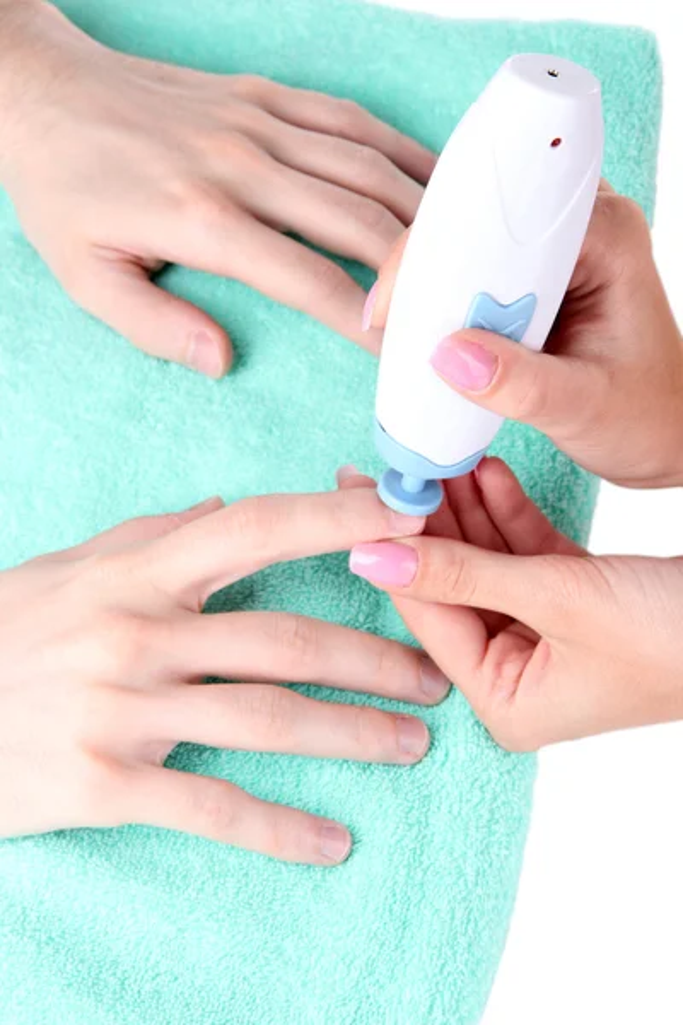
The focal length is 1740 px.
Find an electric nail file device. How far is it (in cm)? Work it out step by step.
Location: (485, 262)
Edge pixels: (393, 508), (560, 60)
Size in the image = sqrt((560 - 393)^2 + (508 - 60)^2) = 478 px
True size: about 14.5 cm
Distance = focal length * true size / size in the image = 1740 * 14.5 / 478 = 52.8 cm
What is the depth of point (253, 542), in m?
0.642
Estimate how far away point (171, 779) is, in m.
0.648
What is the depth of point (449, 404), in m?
0.570
